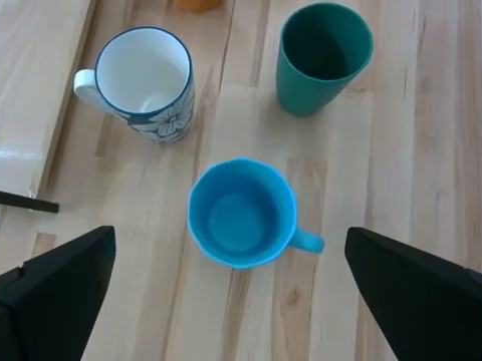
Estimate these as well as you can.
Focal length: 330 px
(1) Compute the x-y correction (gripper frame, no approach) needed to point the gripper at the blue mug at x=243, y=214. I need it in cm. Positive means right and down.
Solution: 3.3, 9.4
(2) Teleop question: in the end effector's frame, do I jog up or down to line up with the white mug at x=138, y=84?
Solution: up
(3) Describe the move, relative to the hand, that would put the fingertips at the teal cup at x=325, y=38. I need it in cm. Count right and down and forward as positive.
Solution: 11.0, -8.1, 25.0
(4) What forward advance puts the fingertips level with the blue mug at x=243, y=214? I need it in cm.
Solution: 21.8
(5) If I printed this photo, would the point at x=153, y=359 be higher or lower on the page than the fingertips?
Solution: lower
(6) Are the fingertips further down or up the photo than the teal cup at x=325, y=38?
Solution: down
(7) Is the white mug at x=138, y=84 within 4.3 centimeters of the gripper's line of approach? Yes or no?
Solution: no
